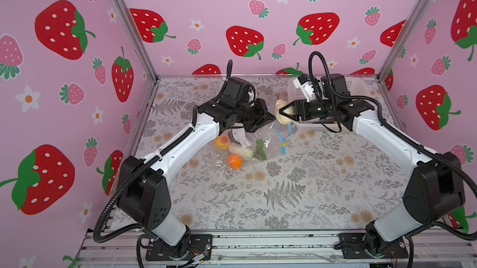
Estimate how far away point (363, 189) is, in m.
0.88
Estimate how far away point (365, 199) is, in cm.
85.4
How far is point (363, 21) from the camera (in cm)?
104.5
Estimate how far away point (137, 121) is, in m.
1.12
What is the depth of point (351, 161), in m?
0.95
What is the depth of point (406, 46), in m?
1.09
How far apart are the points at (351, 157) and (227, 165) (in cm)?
49.5
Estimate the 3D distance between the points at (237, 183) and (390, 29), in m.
0.94
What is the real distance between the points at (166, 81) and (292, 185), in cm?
79.6
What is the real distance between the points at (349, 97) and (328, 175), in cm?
37.6
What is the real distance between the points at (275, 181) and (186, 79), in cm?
68.5
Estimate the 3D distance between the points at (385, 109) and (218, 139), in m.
0.78
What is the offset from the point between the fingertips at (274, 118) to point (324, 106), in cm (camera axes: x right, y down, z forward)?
14.4, -4.2, -8.2
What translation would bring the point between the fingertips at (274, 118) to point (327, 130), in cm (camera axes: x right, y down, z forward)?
15.8, 3.2, -6.0
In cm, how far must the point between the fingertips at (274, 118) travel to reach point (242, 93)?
19.6
